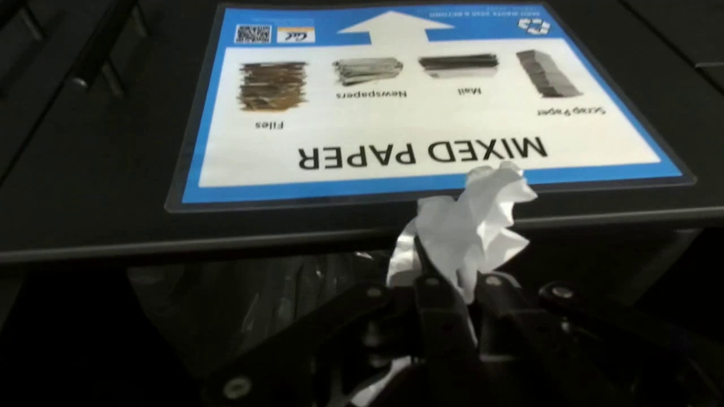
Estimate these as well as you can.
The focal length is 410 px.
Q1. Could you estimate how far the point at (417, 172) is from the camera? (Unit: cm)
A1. 23.3 centimetres.

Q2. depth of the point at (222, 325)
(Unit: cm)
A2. 36.3 centimetres.

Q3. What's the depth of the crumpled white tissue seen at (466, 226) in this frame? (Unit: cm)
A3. 14.5 centimetres.

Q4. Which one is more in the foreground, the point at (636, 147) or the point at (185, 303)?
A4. The point at (636, 147).

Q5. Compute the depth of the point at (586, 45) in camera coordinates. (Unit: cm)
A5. 33.2 centimetres.

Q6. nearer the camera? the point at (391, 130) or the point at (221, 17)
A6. The point at (391, 130).

